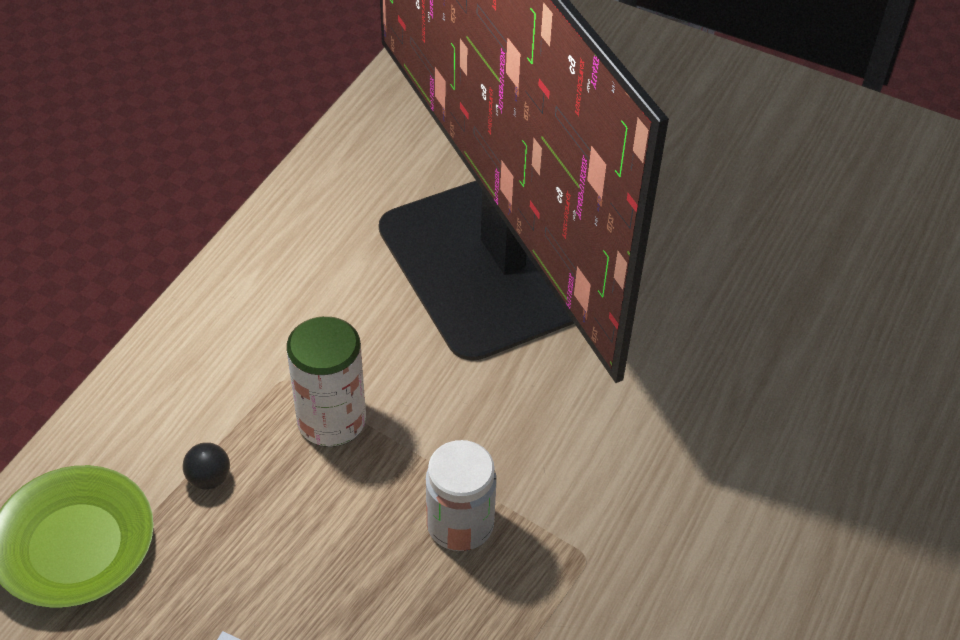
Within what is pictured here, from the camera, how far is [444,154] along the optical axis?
155.0cm

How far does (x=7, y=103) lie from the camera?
2764 millimetres

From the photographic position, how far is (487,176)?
4.398 ft

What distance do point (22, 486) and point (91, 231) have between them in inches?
54.47

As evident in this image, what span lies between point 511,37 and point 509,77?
4.4cm

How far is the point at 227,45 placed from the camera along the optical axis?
113.78 inches

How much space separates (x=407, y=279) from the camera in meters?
1.429

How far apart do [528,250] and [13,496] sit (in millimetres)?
521

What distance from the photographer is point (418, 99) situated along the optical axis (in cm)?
160.6

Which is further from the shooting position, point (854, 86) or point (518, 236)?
point (854, 86)

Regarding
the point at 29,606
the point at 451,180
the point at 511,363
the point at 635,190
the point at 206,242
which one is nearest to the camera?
the point at 635,190

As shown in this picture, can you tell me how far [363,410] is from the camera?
4.239 feet

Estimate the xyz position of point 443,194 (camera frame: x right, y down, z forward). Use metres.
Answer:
(-0.040, -0.137, 1.497)

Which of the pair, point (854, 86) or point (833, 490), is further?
point (854, 86)

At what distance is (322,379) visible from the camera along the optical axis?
1212 millimetres

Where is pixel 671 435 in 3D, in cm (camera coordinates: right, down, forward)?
(18.3, 11.1, 131.7)

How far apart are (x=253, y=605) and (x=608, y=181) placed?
18.81 inches

